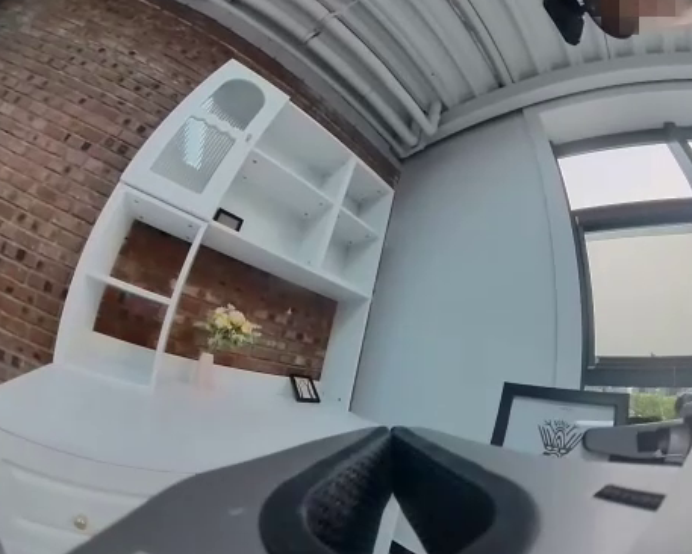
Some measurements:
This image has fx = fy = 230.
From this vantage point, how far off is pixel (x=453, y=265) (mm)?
1101 mm
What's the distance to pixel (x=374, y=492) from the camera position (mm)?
73 mm
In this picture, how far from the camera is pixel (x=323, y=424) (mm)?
625 mm
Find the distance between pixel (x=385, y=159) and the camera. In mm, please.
1743 mm
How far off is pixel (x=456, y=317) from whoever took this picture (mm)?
974 mm
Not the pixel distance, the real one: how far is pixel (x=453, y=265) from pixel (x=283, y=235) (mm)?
848 mm
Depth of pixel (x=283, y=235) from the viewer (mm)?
1053 mm
